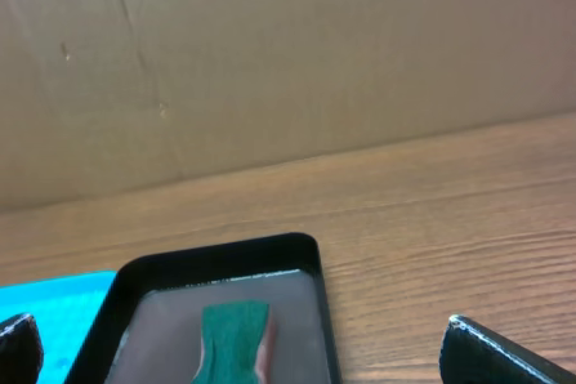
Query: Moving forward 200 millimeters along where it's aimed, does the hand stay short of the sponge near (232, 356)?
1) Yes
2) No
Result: 2
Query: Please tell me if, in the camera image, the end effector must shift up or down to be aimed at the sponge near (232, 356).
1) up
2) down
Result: 2
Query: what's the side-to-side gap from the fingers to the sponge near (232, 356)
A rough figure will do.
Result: Left 5 millimeters
